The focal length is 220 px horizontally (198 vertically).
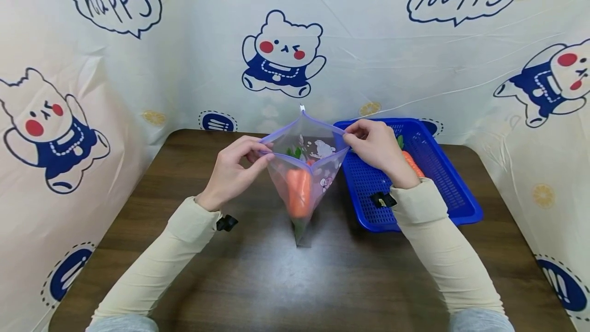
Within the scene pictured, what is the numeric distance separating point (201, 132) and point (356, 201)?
0.583 m

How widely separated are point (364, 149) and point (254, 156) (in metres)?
0.190

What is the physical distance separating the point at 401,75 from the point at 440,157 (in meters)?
0.248

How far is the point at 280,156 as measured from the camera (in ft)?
1.144

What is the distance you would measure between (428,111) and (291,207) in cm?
49.1

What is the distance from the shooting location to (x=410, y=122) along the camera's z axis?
632 mm

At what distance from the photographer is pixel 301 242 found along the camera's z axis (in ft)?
1.641

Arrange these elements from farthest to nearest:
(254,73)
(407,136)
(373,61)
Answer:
(407,136) → (254,73) → (373,61)

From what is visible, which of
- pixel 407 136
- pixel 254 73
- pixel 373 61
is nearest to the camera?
pixel 373 61

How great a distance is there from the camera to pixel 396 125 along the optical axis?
664 mm

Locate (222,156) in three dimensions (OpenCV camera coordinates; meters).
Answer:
(-0.120, -0.015, 0.324)

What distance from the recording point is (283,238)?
20.09 inches

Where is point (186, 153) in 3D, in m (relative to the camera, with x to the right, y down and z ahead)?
(-0.360, -0.040, 0.669)

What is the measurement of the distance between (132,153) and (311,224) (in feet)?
1.729

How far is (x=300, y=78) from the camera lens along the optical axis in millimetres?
530

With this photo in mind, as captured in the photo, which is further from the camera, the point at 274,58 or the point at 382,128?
the point at 274,58

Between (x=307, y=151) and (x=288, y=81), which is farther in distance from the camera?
(x=288, y=81)

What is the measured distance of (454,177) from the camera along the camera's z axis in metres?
0.508

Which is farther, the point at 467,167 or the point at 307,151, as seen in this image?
the point at 467,167

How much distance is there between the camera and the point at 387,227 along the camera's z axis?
44.6 cm

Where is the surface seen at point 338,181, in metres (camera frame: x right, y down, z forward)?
(0.101, 0.050, 0.614)

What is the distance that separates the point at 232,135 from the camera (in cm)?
75.2

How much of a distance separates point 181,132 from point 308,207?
569mm
